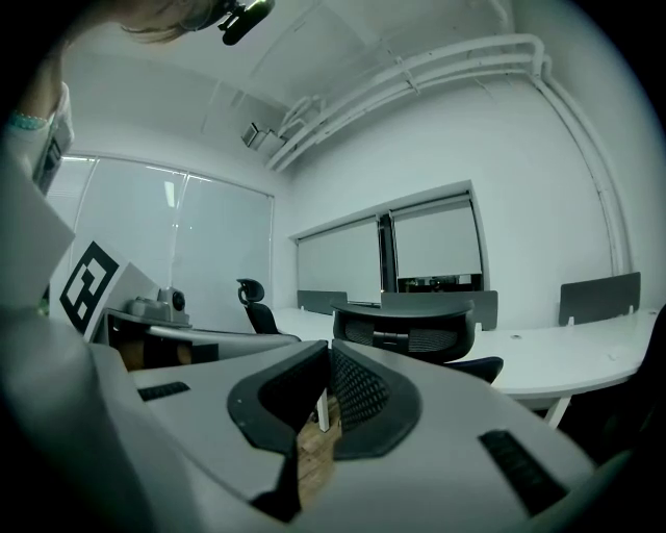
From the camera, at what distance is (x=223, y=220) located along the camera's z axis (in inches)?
63.20

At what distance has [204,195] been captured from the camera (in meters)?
1.439

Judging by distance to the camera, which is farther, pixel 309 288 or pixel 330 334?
pixel 309 288

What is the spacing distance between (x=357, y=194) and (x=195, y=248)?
177.8cm

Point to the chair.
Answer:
(412,333)

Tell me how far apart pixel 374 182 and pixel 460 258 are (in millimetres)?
975

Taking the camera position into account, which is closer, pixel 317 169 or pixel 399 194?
pixel 399 194

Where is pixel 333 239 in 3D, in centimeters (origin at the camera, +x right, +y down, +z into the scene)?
(1.3, -27.9, 180.8)

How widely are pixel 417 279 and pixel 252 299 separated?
1.269 m

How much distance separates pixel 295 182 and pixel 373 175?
138.4 cm

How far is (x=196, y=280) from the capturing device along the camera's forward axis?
134.7 cm

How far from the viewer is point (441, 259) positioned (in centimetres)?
109.4

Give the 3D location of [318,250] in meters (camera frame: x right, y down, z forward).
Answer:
(-0.168, -0.172, 1.964)

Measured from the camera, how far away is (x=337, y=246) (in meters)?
1.762

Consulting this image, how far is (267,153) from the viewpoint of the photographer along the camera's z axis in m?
1.966

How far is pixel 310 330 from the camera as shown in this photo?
3.628ft

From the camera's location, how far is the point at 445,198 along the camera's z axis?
1055 millimetres

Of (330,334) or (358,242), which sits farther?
(358,242)
